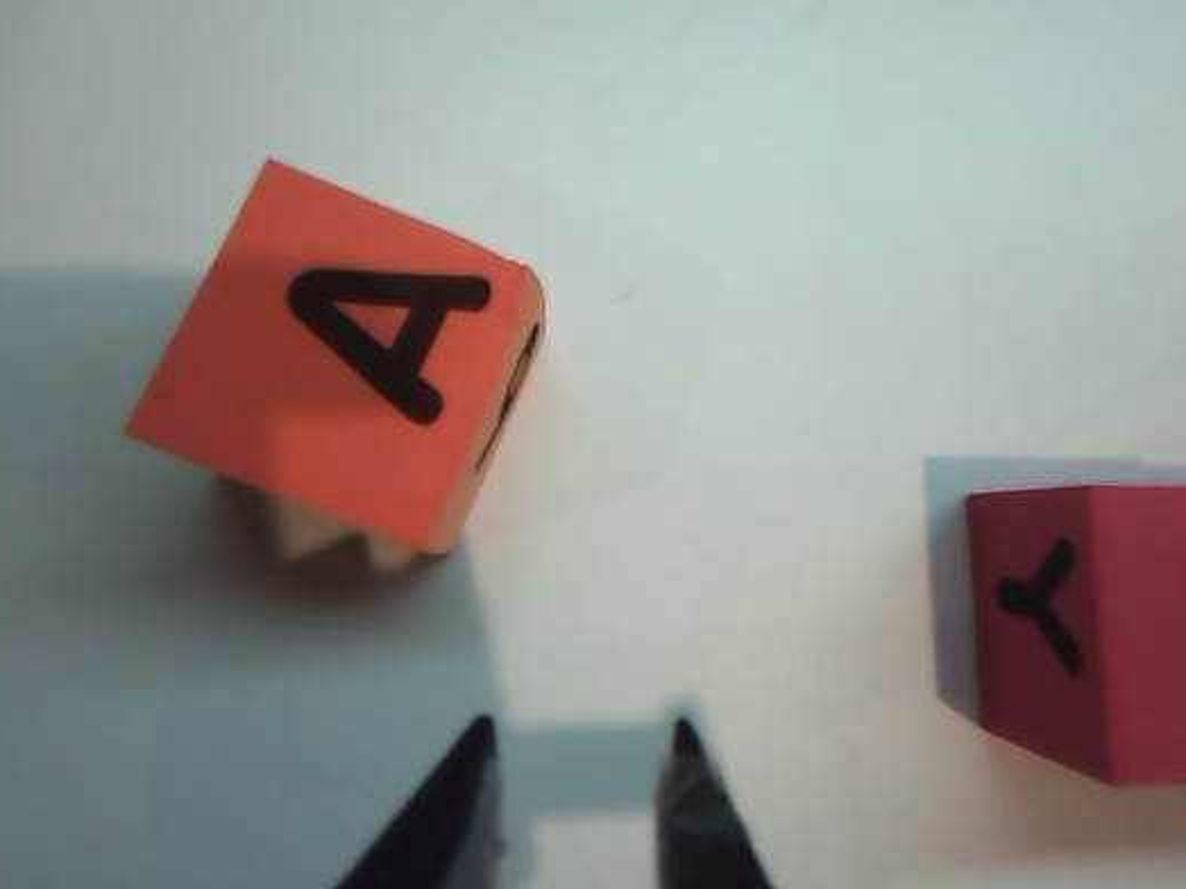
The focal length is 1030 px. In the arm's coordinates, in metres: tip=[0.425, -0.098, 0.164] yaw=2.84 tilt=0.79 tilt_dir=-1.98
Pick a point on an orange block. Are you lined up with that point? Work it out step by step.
Orange block: at (343, 366)
Spot straight below the gripper: (566, 693)
Error right in the image ≈ -0.039 m
Error up in the image ≈ 0.053 m
Image right, in the arm's axes = (cos(yaw), sin(yaw)) = (cos(2.84), sin(2.84)) = (-0.955, 0.297)
Image up, in the arm's axes = (-sin(yaw), cos(yaw)) = (-0.297, -0.955)
Move = error right × image right + error up × image up = -0.039 × (-0.955, 0.297) + 0.053 × (-0.297, -0.955) = (0.022, -0.062) m
New position = tip + move = (0.425, -0.098) + (0.022, -0.062) = (0.447, -0.160) m
Length of the move = √(0.022² + (-0.062)²) = 0.066 m
Lined up (within 0.02 m)? 0.066 ≥ 0.02, so no
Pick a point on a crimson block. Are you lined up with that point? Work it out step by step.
Crimson block: at (1171, 638)
Spot straight below the gripper: (566, 693)
Error right in the image ≈ 0.102 m
Error up in the image ≈ 0.014 m
Image right, in the arm's axes = (cos(yaw), sin(yaw)) = (cos(2.84), sin(2.84)) = (-0.955, 0.297)
Image up, in the arm's axes = (-sin(yaw), cos(yaw)) = (-0.297, -0.955)
Move = error right × image right + error up × image up = 0.102 × (-0.955, 0.297) + 0.014 × (-0.297, -0.955) = (-0.102, 0.017) m
New position = tip + move = (0.425, -0.098) + (-0.102, 0.017) = (0.323, -0.081) m
Length of the move = √((-0.102)² + 0.017²) = 0.103 m
Lined up (within 0.02 m)? 0.103 ≥ 0.02, so no
